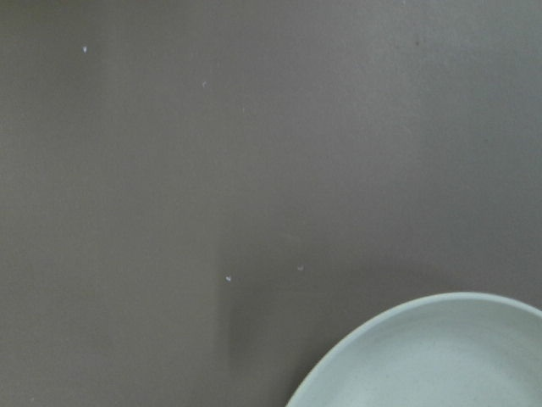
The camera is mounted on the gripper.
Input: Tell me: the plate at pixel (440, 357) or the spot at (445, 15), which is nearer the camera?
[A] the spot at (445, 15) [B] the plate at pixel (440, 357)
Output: B
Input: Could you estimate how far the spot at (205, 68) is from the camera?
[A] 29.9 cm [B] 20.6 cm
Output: B
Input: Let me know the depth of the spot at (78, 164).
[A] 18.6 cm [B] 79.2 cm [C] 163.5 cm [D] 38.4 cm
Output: A
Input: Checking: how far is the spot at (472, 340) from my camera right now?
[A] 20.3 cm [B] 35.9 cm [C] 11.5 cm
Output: A
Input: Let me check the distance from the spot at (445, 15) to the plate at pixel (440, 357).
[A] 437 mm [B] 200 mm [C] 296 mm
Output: B
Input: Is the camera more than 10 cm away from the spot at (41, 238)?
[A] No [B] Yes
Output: B
